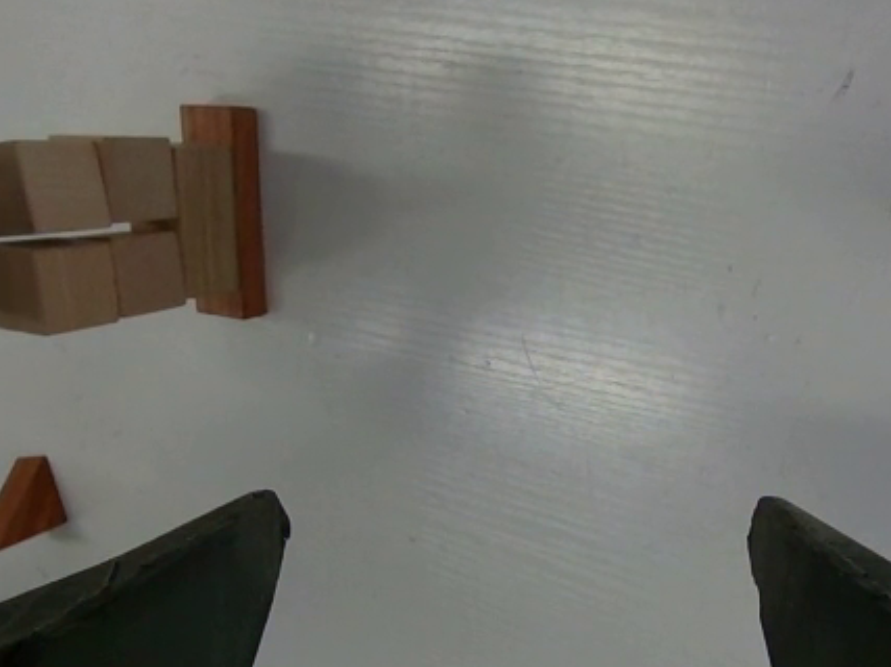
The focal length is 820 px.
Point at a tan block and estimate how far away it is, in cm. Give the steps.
Pixel: (51, 288)
Edges: (46, 240), (53, 331)
Size in the image = √((53 − 46)² + (331 − 240)²) = 91 px
Real size ≈ 3.1 cm
Distance = focal length × real size ÷ size in the image = 820 × 3.1 ÷ 91 = 27.9 cm
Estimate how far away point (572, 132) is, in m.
0.288
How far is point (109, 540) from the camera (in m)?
0.470
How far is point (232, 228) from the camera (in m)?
0.344
